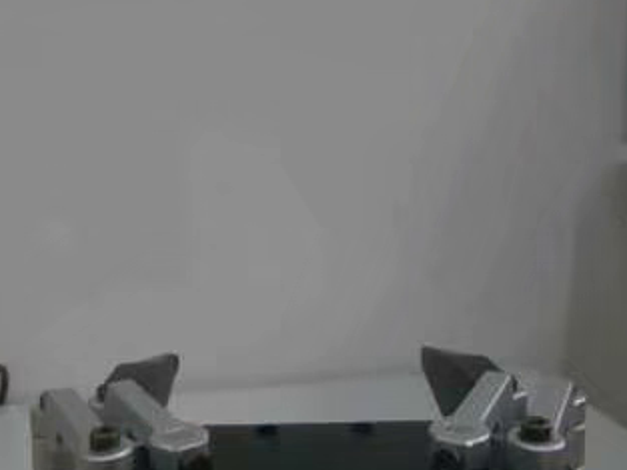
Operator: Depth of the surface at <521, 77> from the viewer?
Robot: 634 millimetres.
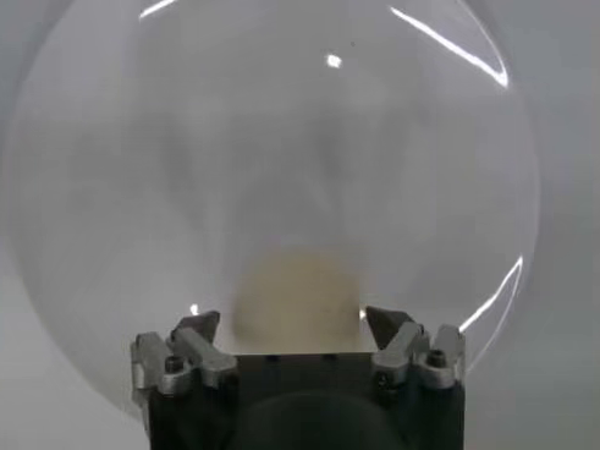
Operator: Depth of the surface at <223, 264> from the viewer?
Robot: 253 millimetres.
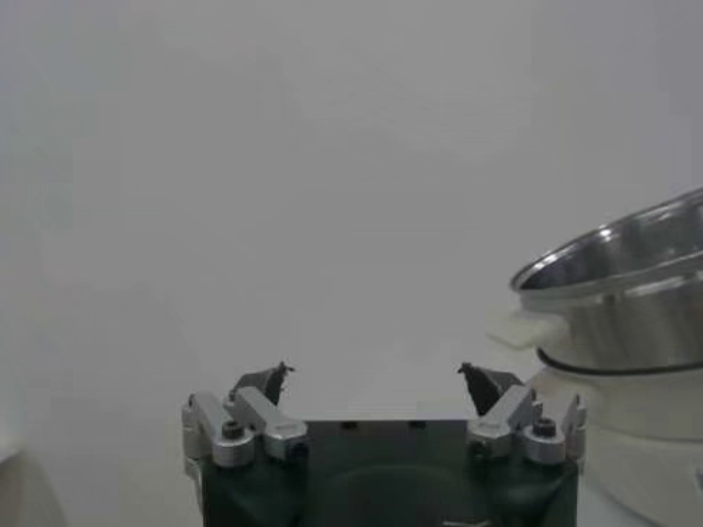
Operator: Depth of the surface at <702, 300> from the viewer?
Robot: 286 millimetres.
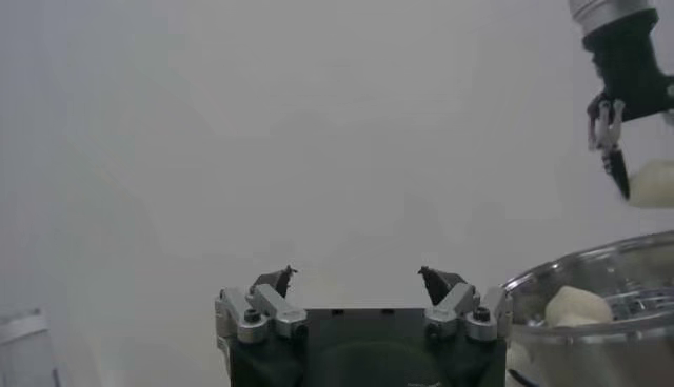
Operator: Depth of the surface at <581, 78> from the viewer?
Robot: 678 millimetres.
